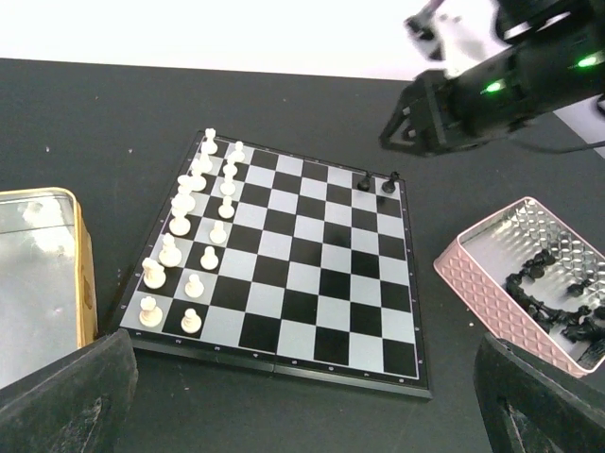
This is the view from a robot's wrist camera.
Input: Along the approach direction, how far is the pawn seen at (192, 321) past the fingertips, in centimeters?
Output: 16.7 centimeters
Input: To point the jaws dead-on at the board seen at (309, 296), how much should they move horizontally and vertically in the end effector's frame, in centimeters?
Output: Right: 0.1 centimeters; down: 13.8 centimeters
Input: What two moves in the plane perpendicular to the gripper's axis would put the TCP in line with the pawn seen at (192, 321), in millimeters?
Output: Left: 95 millimeters; down: 128 millimeters
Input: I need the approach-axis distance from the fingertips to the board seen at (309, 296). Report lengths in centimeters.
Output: 21.7 centimeters
